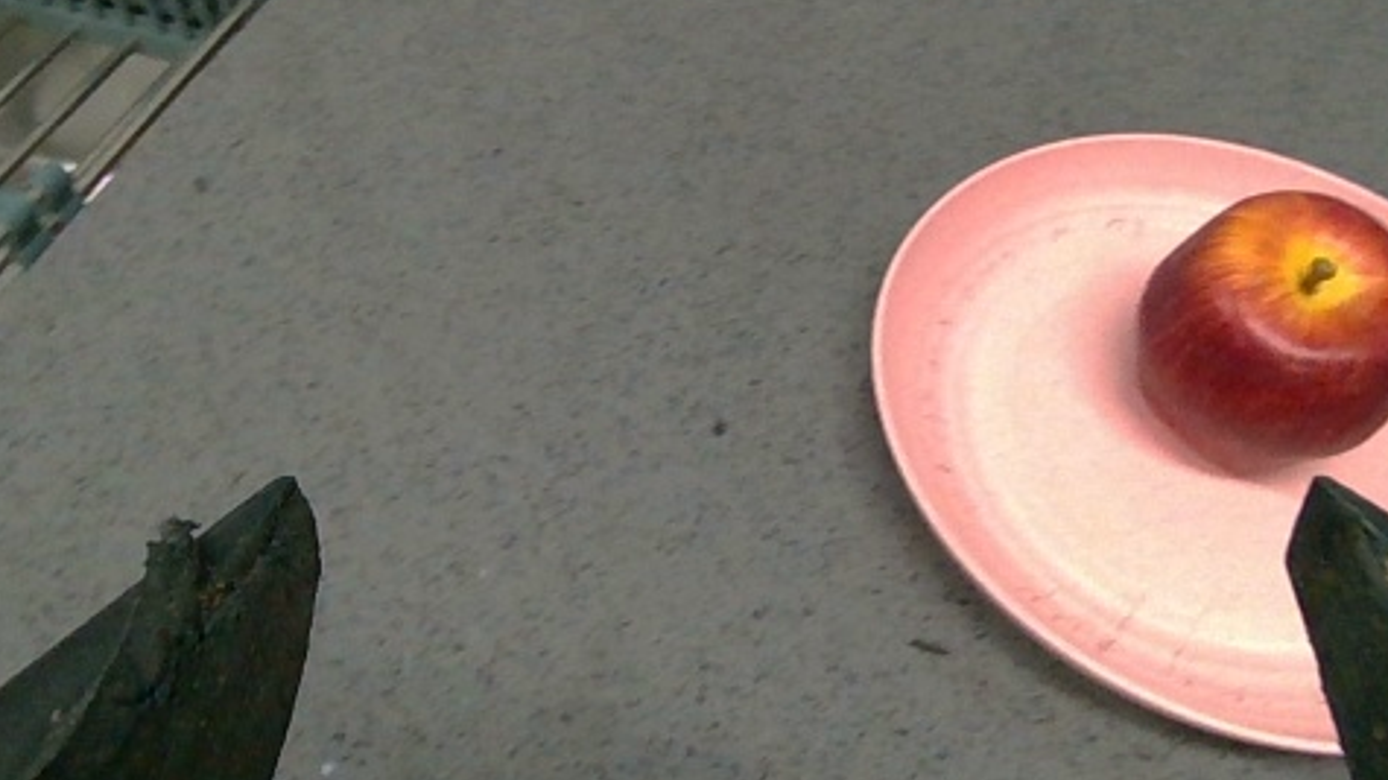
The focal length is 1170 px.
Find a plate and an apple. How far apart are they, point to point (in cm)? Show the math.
Plate: at (1123, 550), depth ≈ 35.0 cm
Apple: at (1284, 325), depth ≈ 32.3 cm
Gap in the image plane ≈ 7.7 cm
Depth gap = 35.0 - 32.3 = 2.7 cm
Distance = sqrt(gap in the image plane^2 + depth gap^2) = sqrt(7.7^2 + 2.7^2) = 8.2 cm
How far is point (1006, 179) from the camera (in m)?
0.421
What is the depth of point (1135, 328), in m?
0.404
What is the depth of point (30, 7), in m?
0.630
